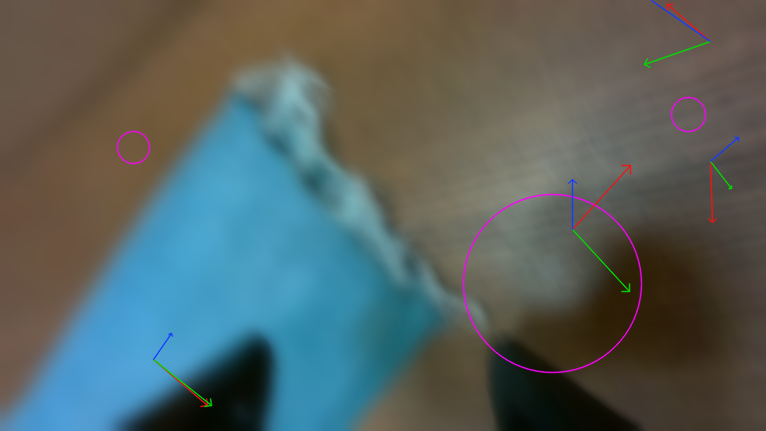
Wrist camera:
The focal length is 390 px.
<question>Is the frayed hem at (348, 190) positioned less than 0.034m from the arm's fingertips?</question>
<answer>no</answer>
